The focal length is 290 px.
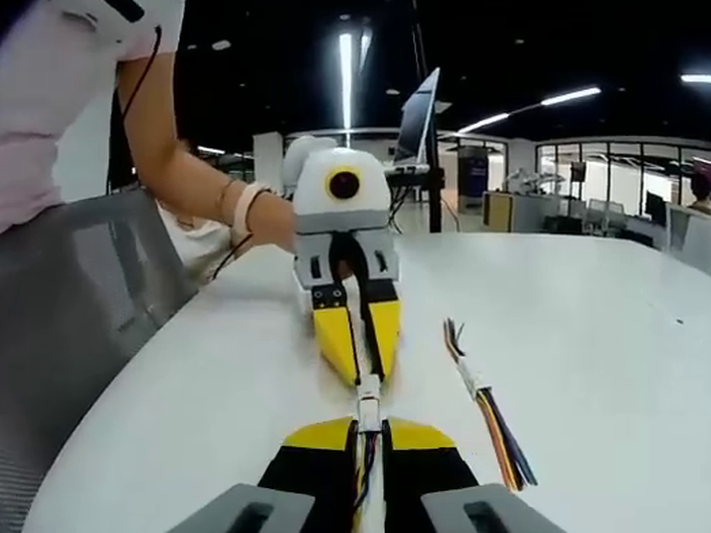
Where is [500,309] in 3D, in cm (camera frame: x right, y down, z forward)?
(14.6, 4.0, 26.1)

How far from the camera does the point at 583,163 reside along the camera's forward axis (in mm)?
3363

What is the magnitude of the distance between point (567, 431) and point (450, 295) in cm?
20.3

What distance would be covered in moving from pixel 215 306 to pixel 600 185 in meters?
6.304

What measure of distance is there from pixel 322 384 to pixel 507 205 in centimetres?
506.5

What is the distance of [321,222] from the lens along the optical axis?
0.224 metres

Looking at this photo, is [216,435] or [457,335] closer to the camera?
[216,435]

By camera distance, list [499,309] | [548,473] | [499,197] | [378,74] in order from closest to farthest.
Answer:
[548,473] → [499,309] → [378,74] → [499,197]

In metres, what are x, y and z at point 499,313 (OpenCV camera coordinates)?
(0.139, 0.043, 0.252)

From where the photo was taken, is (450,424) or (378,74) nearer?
(450,424)

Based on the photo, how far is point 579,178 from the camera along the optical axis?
3479 mm

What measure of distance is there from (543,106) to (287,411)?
5.977 m

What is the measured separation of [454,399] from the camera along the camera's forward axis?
15.1 centimetres

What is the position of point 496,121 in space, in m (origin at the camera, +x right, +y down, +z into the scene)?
(2.888, -3.105, 4.976)

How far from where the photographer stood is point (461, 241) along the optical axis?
0.575 metres

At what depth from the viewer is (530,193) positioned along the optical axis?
13.936ft

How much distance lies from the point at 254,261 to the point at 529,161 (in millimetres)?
6730

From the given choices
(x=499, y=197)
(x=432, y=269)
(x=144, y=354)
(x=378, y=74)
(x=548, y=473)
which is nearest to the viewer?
(x=548, y=473)

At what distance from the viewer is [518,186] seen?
4.617m

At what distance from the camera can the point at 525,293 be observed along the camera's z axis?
296 mm

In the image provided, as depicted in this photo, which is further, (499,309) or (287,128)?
(287,128)

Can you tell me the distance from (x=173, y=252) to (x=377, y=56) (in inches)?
160.97

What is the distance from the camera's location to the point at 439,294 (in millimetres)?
306
